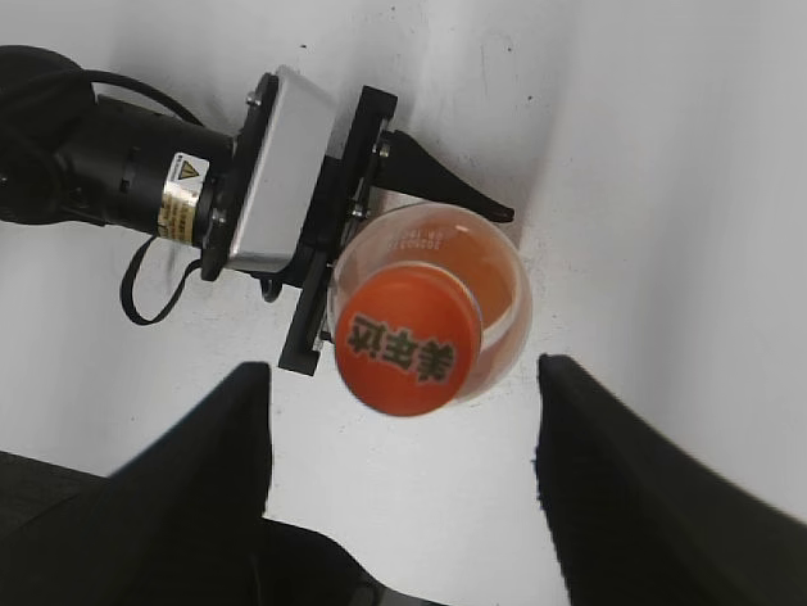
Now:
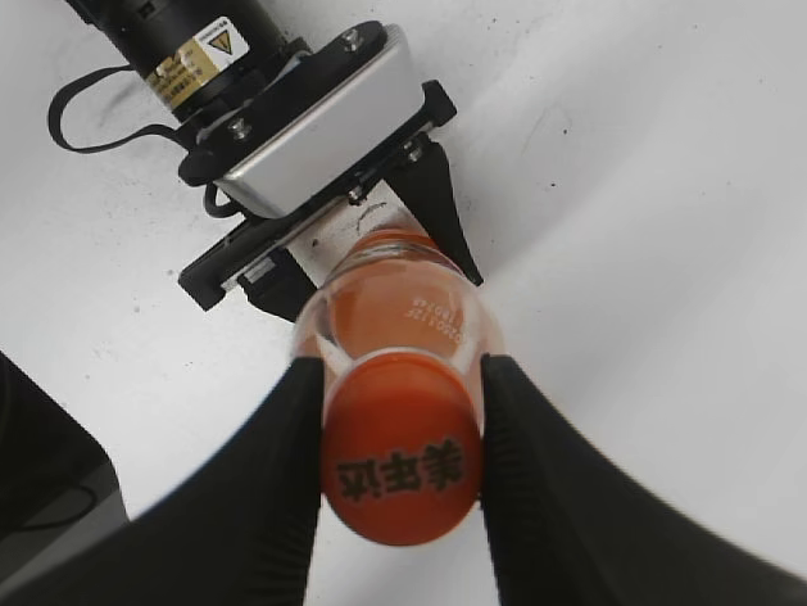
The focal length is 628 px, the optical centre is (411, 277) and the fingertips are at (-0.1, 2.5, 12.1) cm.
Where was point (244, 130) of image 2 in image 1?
[222, 215]
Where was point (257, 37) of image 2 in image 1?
[210, 150]
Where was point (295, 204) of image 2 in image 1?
[294, 244]
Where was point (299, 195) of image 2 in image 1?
[291, 235]
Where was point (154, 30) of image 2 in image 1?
[138, 196]
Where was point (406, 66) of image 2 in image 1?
[304, 87]
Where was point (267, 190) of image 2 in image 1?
[262, 246]
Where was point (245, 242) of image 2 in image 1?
[306, 302]
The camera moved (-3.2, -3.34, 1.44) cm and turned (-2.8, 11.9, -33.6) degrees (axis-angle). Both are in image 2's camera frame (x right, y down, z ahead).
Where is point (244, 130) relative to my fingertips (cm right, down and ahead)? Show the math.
Match in image 1: (222, 215)
Lens distortion: small
Corrected for the turn = (222, 215) rotated by (2.8, -11.9, 33.6) degrees = (157, 37)
Parallax in y = 37 - 130 = -93 px
Pixels from centre = 37 - 277 = -240 px
Depth = (focal length * move down - pixels from centre * move ahead) / parallax = (628 * (-3.34) - (-240) * 1.44) / (-93) = (-2097.52 - (-345.6)) / (-93) = -1751.92 / (-93) = 18.8 cm
Right of the camera = (x - centre x) * depth / focal length = (244 - 411) * 18.8 / 628 = -5.0 cm
Down from the camera = (y - centre y) * depth / focal length = (130 - 277) * 18.8 / 628 = -4.4 cm
From the fingertips = (right, down, depth) - fingertips = (-5.0, -4.4, 18.8) - (-0.1, 2.5, 12.1) = (-4.9, -6.9, 6.7) cm
Between the fingers? no
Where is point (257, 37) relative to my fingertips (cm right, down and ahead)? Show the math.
Match in image 1: (210, 150)
Lens distortion: small
Corrected for the turn = (210, 150) rotated by (2.8, -11.9, 33.6) degrees = (185, -30)
Parallax in x = 185 - 257 = -72 px
Pixels from centre = 185 - 411 = -226 px
Depth = (focal length * move right - pixels from centre * move ahead) / parallax = (628 * (-3.2) - (-226) * 1.44) / (-72) = (-2009.6 - (-325.44)) / (-72) = -1684.16 / (-72) = 23.4 cm
Right of the camera = (x - centre x) * depth / focal length = (257 - 411) * 23.4 / 628 = -5.7 cm
Down from the camera = (y - centre y) * depth / focal length = (37 - 277) * 23.4 / 628 = -8.9 cm
From the fingertips = (right, down, depth) - fingertips = (-5.7, -8.9, 23.4) - (-0.1, 2.5, 12.1) = (-5.6, -11.4, 11.3) cm
Between the fingers? no
